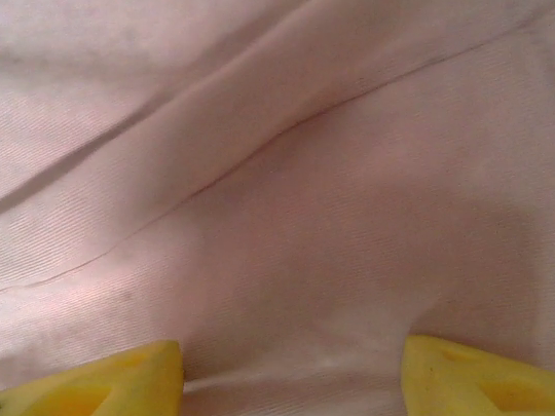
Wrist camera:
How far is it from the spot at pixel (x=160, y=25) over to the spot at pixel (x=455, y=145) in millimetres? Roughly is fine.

83

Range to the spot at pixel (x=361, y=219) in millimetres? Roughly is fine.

97

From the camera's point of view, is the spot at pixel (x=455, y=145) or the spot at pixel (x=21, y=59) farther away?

spot at pixel (x=21, y=59)

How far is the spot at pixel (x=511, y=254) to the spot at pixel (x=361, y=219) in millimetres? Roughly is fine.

33

